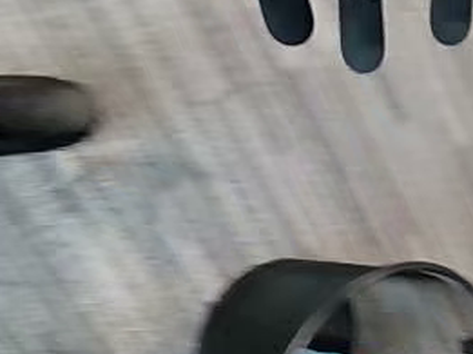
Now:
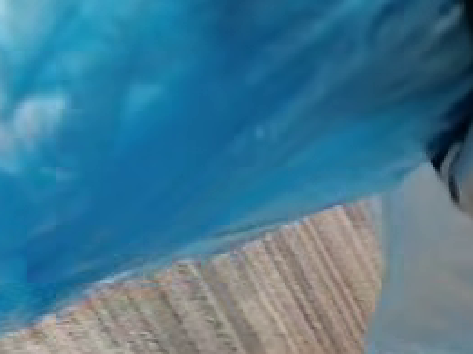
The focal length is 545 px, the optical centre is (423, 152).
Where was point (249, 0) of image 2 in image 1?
out of view
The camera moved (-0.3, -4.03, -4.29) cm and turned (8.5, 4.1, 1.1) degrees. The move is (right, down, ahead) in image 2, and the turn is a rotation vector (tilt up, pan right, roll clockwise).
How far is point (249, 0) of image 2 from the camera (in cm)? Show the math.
In image 1: out of view, so can't triangulate
Estimated depth ~ 7.0 cm
